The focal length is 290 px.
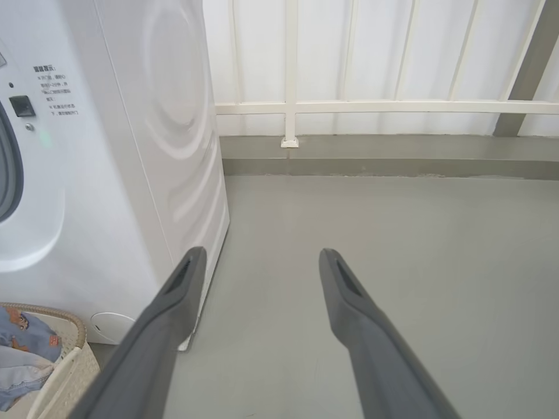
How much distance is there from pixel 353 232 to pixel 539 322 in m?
0.387

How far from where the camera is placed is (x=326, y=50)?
36.64 inches

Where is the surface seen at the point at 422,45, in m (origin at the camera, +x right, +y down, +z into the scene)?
(0.450, -0.517, 0.917)

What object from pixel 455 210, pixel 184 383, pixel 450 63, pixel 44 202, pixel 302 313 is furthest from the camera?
pixel 450 63

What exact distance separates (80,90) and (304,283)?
1.722 ft

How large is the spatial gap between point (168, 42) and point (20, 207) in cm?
30.1

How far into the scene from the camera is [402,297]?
0.588 m

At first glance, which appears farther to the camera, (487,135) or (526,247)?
(487,135)

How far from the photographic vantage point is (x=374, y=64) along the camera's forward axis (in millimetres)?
952

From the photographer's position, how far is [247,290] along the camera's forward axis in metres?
0.613

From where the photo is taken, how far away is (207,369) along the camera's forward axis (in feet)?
1.563

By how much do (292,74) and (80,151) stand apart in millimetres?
773

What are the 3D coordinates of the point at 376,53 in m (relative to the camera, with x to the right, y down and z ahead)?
(0.312, -0.504, 0.933)

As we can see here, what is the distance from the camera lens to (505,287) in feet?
1.973

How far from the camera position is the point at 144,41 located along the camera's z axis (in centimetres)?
31.2

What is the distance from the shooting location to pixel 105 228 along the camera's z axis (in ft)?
1.076

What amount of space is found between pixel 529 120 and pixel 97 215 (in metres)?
1.420

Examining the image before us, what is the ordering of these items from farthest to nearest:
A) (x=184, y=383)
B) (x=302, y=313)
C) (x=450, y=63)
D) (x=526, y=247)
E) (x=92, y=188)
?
(x=450, y=63), (x=526, y=247), (x=302, y=313), (x=184, y=383), (x=92, y=188)

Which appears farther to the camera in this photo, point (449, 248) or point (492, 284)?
point (449, 248)

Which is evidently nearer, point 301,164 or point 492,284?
point 492,284

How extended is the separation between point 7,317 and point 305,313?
47.9 centimetres

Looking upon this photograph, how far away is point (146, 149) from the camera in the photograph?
33.4 centimetres

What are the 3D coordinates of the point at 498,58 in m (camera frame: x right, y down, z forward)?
(0.697, -0.481, 0.929)
